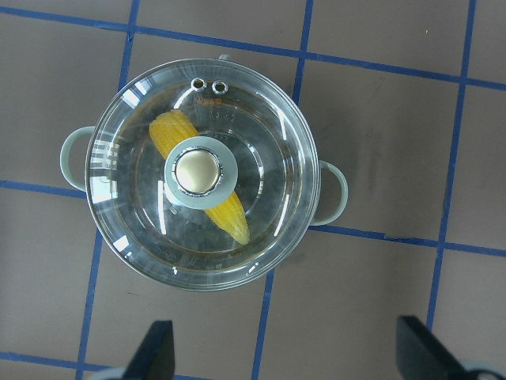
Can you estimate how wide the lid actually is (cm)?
24.3 cm
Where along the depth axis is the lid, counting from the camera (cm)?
42.5 cm
